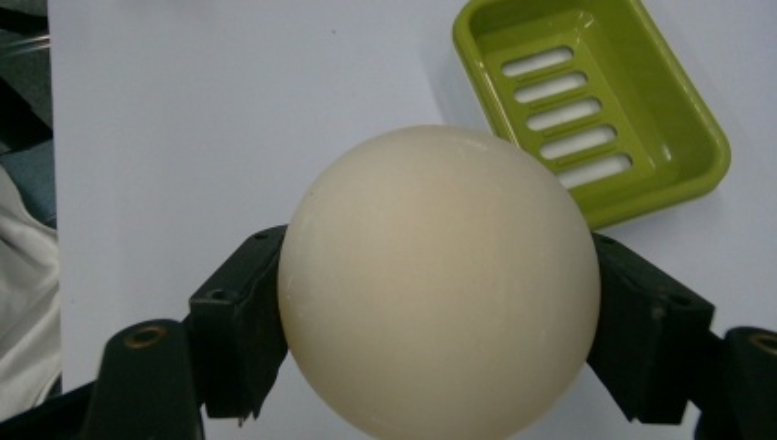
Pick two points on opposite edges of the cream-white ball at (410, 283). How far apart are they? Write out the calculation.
Real size ~ 6.3 cm
Edge pixels: (279, 283), (598, 283)
Size in the image = 598 - 279 = 319 px
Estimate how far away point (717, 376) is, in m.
0.063
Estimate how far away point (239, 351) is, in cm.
6.5
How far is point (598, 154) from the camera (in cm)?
20.2
